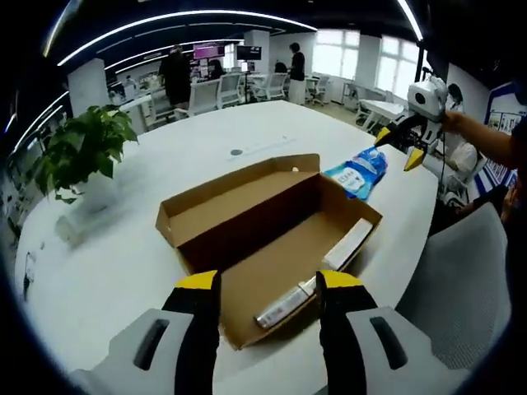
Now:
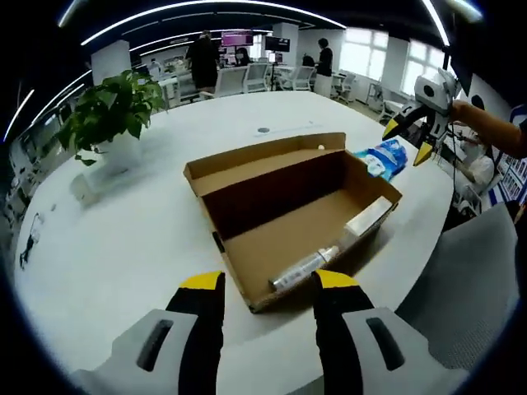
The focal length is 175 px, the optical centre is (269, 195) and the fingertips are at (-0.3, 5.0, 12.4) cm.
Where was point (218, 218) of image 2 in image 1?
[196, 259]
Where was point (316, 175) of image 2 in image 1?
[291, 204]
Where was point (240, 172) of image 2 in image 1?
[215, 206]
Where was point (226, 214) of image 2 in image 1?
[204, 254]
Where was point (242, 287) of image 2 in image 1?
[227, 331]
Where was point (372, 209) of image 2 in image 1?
[351, 236]
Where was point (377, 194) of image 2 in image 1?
[356, 217]
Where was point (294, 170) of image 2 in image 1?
[269, 202]
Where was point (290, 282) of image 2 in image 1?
[273, 319]
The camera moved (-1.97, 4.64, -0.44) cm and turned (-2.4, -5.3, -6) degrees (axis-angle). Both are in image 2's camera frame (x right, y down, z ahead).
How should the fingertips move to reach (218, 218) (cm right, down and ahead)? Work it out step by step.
Same point in image 1: (196, 259)
Lens distortion: too large to triangulate
Estimated depth: about 25.4 cm
Right of the camera: about -7.7 cm
Down from the camera: about 3.5 cm
From the fingertips = (right, down, depth) - fingertips = (-7.7, 3.5, 25.4) - (-0.3, 5.0, 12.4) = (-7.4, -1.5, 13.0) cm
Between the fingers? no
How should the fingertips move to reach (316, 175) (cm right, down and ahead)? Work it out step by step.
Same point in image 1: (291, 204)
Lens distortion: small
Corrected for the turn = (291, 204) rotated by (2.4, 5.3, 6) degrees = (307, 200)
Parallax in y = 200 - 175 = 25 px
Pixels from centre = 200 - 195 = 5 px
Depth = (focal length * move down - pixels from centre * move ahead) / parallax = (175 * 4.64 - 5 * (-0.44)) / 25 = (812 - (-2.2)) / 25 = 814.2 / 25 = 32.6 cm
Right of the camera: about 9.1 cm
Down from the camera: about -3.8 cm
From the fingertips = (right, down, depth) - fingertips = (9.1, -3.8, 32.6) - (-0.3, 5.0, 12.4) = (9.4, -8.8, 20.2) cm
Between the fingers? no
